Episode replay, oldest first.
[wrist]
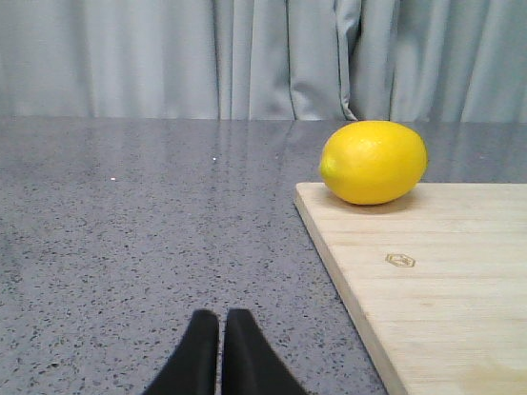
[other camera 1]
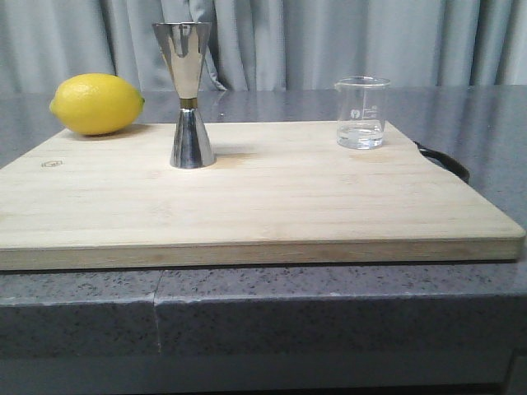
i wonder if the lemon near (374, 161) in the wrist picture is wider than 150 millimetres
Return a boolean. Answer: False
